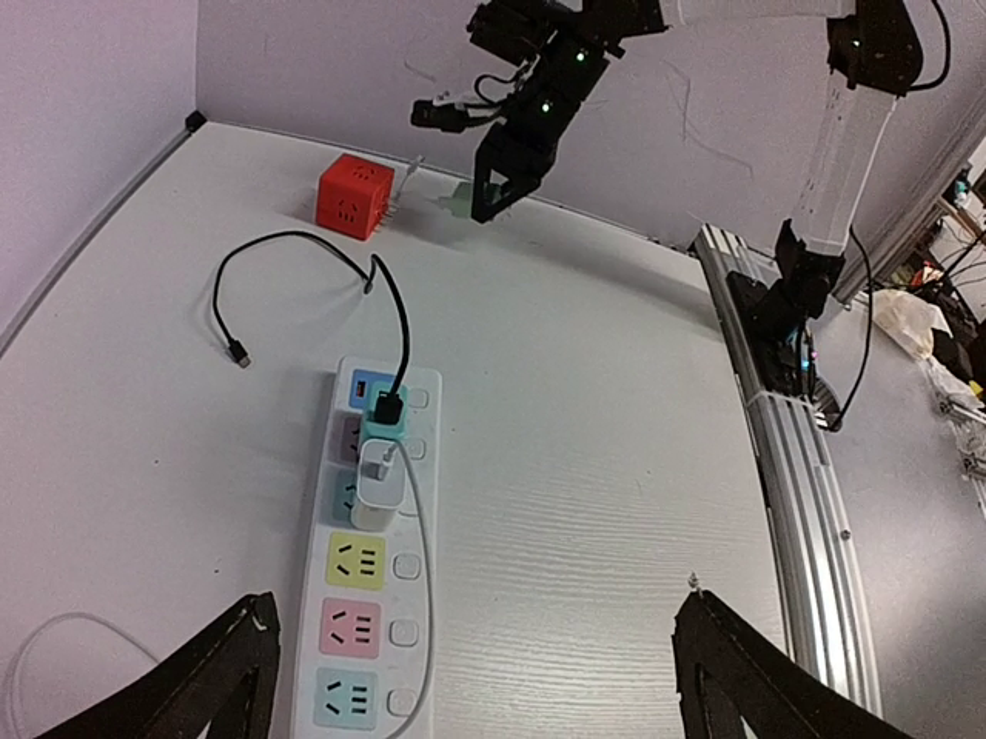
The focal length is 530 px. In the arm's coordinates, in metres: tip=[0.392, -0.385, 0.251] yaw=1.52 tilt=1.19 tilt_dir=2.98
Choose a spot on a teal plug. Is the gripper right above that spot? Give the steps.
Teal plug: at (384, 433)
Where the gripper would land: (380, 704)
Error right in the picture ≈ -0.015 m
Error up in the picture ≈ 0.146 m
Picture right, in the arm's axes = (cos(yaw), sin(yaw)) = (cos(1.52), sin(1.52)) = (0.051, 0.999)
Picture up, in the arm's axes = (-sin(yaw), cos(yaw)) = (-0.999, 0.051)
Move = error right * picture right + error up * picture up = -0.015 * (0.051, 0.999) + 0.146 * (-0.999, 0.051) = (-0.147, -0.008) m
New position = tip + move = (0.392, -0.385) + (-0.147, -0.008) = (0.245, -0.393) m
Distance to move = sqrt((-0.147)^2 + (-0.008)^2) = 0.147 m
Lined up (within 0.02 m)? 0.147 >= 0.02, so no
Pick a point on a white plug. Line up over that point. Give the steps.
White plug: at (379, 470)
Where the gripper would land: (380, 704)
Error right in the picture ≈ -0.015 m
Error up in the picture ≈ 0.122 m
Picture right, in the arm's axes = (cos(yaw), sin(yaw)) = (cos(1.52), sin(1.52)) = (0.051, 0.999)
Picture up, in the arm's axes = (-sin(yaw), cos(yaw)) = (-0.999, 0.051)
Move = error right * picture right + error up * picture up = -0.015 * (0.051, 0.999) + 0.122 * (-0.999, 0.051) = (-0.123, -0.009) m
New position = tip + move = (0.392, -0.385) + (-0.123, -0.009) = (0.269, -0.394) m
Distance to move = sqrt((-0.123)^2 + (-0.009)^2) = 0.123 m
Lined up to begin with (within 0.02 m)? 0.123 >= 0.02, so no
